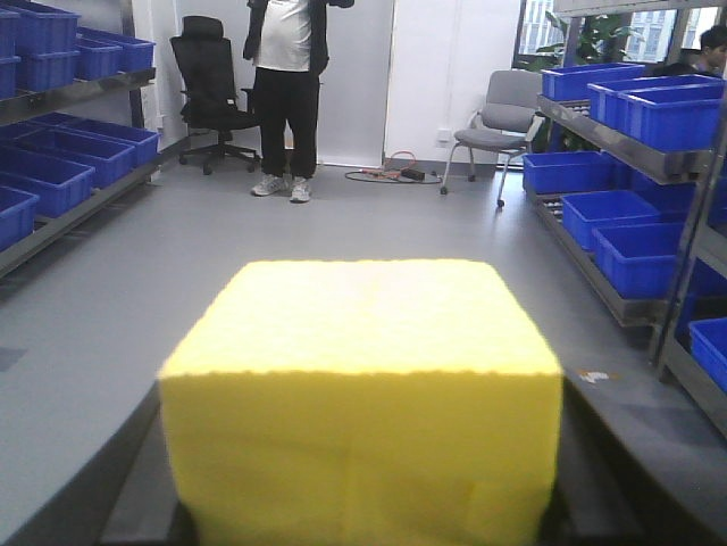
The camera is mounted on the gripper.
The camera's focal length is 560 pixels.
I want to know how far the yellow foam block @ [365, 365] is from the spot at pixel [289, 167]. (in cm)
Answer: 375.9cm
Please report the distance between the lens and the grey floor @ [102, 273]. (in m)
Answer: 2.434m
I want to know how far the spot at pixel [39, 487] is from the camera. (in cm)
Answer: 137.0cm
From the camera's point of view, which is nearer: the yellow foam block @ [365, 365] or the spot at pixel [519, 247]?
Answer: the yellow foam block @ [365, 365]
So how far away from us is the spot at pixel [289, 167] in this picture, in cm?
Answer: 375.2cm
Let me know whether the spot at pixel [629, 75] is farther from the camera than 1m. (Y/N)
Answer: Y
